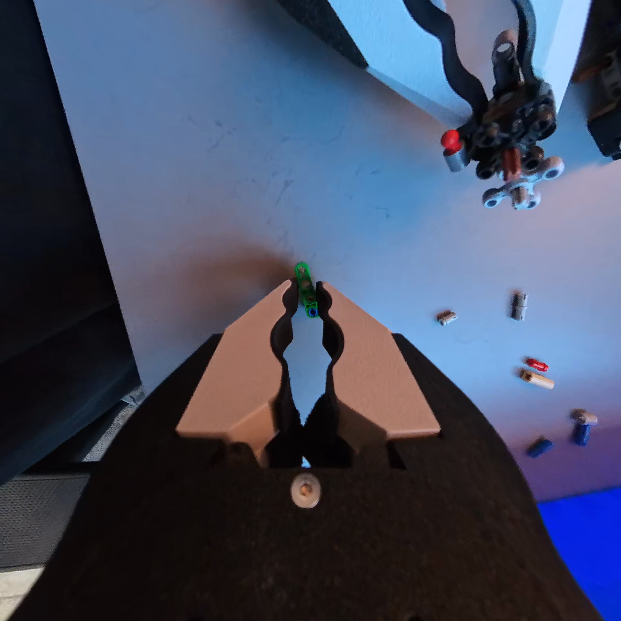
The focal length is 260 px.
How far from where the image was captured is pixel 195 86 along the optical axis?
138mm

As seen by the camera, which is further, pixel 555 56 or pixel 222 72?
pixel 222 72

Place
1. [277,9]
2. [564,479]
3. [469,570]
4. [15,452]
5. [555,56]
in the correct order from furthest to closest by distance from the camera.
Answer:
[564,479] > [15,452] > [277,9] > [555,56] > [469,570]

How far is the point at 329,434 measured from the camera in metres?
0.164

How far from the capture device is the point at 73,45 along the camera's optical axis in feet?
0.437

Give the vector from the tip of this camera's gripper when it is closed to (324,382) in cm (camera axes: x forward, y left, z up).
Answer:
(1.8, -1.0, -6.2)

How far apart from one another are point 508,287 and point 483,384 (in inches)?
2.52

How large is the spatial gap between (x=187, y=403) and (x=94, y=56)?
0.186 metres

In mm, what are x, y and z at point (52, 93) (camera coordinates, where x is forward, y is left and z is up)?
(139, 138, 116)

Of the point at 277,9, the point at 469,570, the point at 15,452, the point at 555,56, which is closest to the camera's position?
the point at 469,570

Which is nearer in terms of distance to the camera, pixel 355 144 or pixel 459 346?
pixel 355 144

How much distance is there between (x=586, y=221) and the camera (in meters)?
0.154

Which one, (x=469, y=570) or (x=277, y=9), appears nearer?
(x=469, y=570)

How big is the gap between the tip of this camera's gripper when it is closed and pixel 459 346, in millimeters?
104

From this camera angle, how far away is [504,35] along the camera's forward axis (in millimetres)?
96

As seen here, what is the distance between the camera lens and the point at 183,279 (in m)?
0.156

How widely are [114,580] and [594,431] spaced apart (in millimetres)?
268

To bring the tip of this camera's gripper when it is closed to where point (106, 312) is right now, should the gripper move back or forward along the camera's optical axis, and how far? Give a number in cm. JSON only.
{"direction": "forward", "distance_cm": 2.5}

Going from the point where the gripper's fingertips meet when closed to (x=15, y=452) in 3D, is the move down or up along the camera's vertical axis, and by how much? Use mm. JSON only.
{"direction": "down", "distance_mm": 100}

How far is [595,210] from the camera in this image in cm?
15.3

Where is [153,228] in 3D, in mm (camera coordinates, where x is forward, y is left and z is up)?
(150, 91, 47)

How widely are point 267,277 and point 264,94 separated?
0.318 feet

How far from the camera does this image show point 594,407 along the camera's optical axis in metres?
0.176

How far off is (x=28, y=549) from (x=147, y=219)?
0.315 metres

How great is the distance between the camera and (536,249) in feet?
0.513

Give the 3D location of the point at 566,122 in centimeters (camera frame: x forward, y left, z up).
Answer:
(14.4, -14.2, 10.4)

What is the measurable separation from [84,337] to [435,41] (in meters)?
0.232
